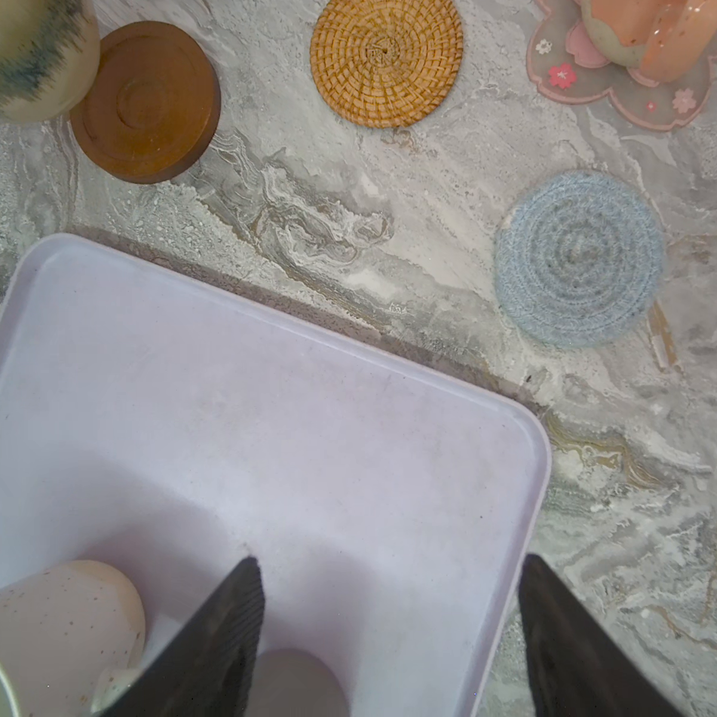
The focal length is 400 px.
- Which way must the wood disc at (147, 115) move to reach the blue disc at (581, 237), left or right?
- right
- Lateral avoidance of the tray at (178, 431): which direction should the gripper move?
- right
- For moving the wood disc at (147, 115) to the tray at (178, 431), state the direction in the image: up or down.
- down
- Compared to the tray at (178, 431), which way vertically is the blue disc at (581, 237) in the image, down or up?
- up
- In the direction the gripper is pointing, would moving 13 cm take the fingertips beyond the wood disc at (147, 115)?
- nope
